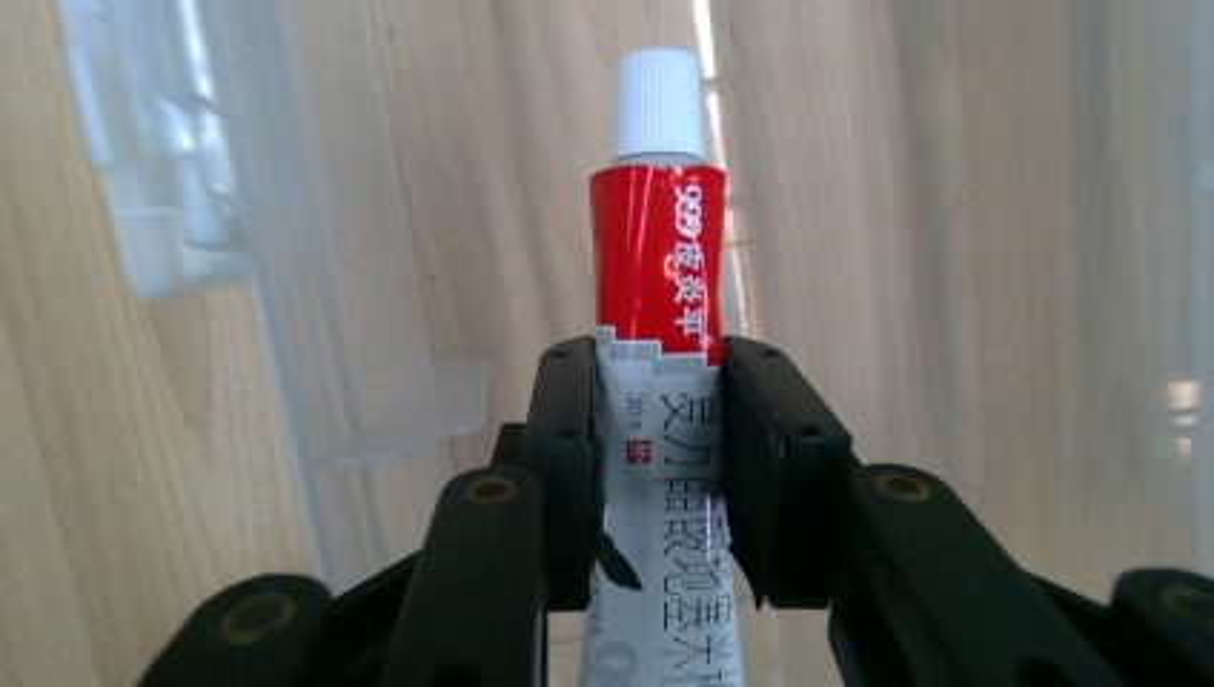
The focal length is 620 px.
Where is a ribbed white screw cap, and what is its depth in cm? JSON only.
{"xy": [659, 84], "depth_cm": 9.7}
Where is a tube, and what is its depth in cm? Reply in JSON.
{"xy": [662, 639], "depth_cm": 9.2}
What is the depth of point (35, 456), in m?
0.161
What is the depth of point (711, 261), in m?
0.097
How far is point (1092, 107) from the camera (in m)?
0.200
